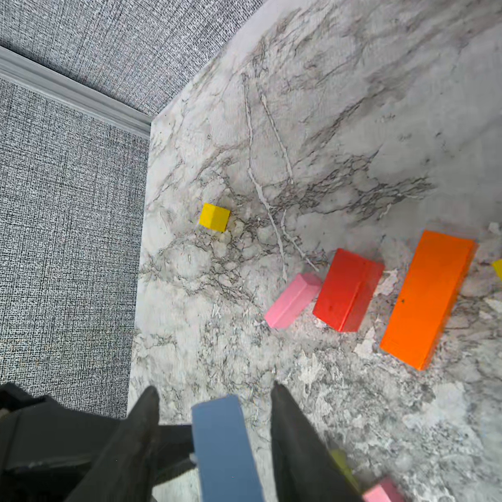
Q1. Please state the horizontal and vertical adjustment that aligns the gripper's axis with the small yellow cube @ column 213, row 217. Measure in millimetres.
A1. 4 mm to the left; 61 mm down.

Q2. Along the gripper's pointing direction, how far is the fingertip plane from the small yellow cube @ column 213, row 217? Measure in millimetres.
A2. About 314 mm.

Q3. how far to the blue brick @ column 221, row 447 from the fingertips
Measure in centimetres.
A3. About 1.6 cm.

